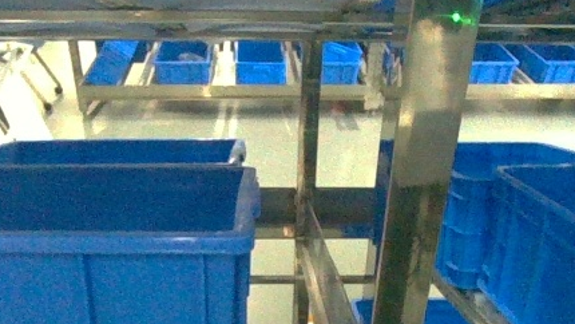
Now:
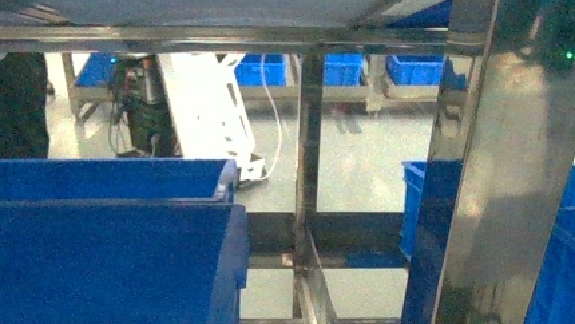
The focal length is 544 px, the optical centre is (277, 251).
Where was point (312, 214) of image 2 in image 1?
[311, 191]
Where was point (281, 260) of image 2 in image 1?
[283, 232]
